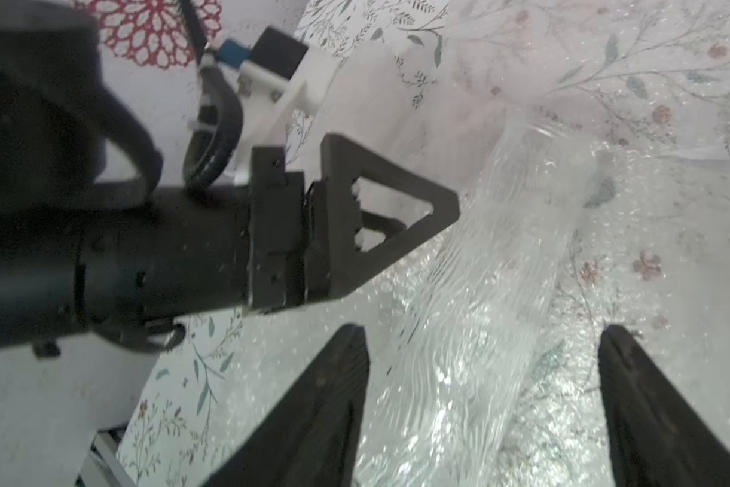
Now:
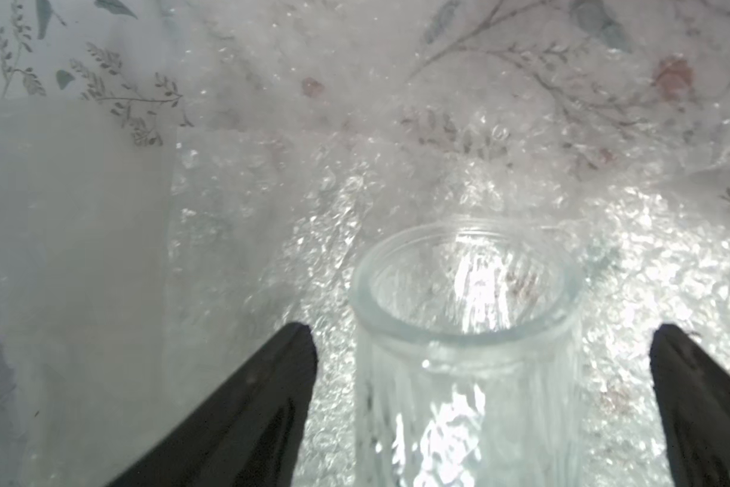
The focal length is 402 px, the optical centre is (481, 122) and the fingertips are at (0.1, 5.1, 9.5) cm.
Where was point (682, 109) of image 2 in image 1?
[662, 127]
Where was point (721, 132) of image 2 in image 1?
[676, 139]
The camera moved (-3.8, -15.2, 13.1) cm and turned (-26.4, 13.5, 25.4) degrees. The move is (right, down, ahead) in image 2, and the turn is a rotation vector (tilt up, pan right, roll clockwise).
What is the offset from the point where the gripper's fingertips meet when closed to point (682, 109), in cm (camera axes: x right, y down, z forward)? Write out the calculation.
Same point in image 1: (662, 127)
Lens distortion: small
With the camera's turn undone = (662, 127) rotated by (26.4, -13.5, -25.4) degrees = (517, -126)
Disparity in y = -126 - 109 = -235 px
Pixels from centre = -126 - 122 = -248 px
Depth = (focal length × move down - pixels from centre × move ahead) / disparity = (402 × (-15.2) - (-248) × 13.1) / (-235) = (-6110.4 - (-3248.8)) / (-235) = -2861.6 / (-235) = 12.2 cm
Right of the camera = (x - centre x) × depth / focal length = (682 - 481) × 12.2 / 402 = 6.1 cm
Down from the camera = (y - centre y) × depth / focal length = (109 - 122) × 12.2 / 402 = -0.4 cm
Offset = (right, down, depth) - fingertips = (6.1, -0.4, 12.2) - (0.1, 5.1, 9.5) = (6.0, -5.5, 2.7) cm
Between the fingers? no
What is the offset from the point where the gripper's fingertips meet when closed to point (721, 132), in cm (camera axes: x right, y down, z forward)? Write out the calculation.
Same point in image 1: (676, 139)
Lens distortion: small
With the camera's turn undone = (676, 139) rotated by (26.4, -13.5, -25.4) degrees = (534, -118)
Disparity in y = -118 - 132 = -250 px
Pixels from centre = -118 - 122 = -240 px
Depth = (focal length × move down - pixels from centre × move ahead) / disparity = (402 × (-15.2) - (-240) × 13.1) / (-250) = (-6110.4 - (-3144)) / (-250) = -2966.4 / (-250) = 11.9 cm
Right of the camera = (x - centre x) × depth / focal length = (721 - 481) × 11.9 / 402 = 7.1 cm
Down from the camera = (y - centre y) × depth / focal length = (132 - 122) × 11.9 / 402 = 0.3 cm
Offset = (right, down, depth) - fingertips = (7.1, 0.3, 11.9) - (0.1, 5.1, 9.5) = (7.0, -4.8, 2.4) cm
Between the fingers? no
